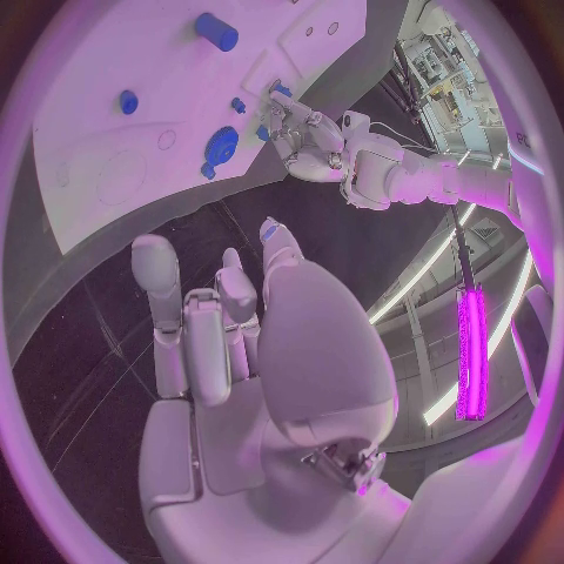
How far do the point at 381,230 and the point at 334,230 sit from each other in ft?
1.230

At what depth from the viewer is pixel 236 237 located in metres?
0.979

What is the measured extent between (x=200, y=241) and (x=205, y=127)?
0.686m

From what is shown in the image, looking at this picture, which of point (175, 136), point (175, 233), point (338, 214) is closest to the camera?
point (175, 136)

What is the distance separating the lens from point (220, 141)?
7.51 inches

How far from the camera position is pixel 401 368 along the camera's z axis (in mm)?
2022

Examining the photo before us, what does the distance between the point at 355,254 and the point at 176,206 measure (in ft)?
3.588

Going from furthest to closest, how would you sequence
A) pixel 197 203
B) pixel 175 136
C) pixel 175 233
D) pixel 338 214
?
1. pixel 338 214
2. pixel 175 233
3. pixel 197 203
4. pixel 175 136

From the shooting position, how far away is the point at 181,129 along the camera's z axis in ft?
0.438

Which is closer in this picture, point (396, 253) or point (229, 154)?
point (229, 154)

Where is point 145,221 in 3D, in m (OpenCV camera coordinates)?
(-0.214, -0.078, 0.197)

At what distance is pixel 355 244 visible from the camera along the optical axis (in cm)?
102.1

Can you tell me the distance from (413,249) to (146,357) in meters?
1.812

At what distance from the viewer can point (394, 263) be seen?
1.051 metres

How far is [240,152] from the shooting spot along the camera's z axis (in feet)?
0.913

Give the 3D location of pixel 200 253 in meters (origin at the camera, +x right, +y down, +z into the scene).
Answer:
(-0.396, -0.118, 0.762)

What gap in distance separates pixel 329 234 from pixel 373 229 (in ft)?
1.097

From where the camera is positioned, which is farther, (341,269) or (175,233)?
(341,269)

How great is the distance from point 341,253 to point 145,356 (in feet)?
3.965

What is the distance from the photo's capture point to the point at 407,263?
103.3cm

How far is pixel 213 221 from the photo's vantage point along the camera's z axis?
85.2 centimetres

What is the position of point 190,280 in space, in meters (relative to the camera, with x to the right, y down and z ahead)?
(-0.415, -0.005, 0.702)

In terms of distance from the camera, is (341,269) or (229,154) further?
(341,269)
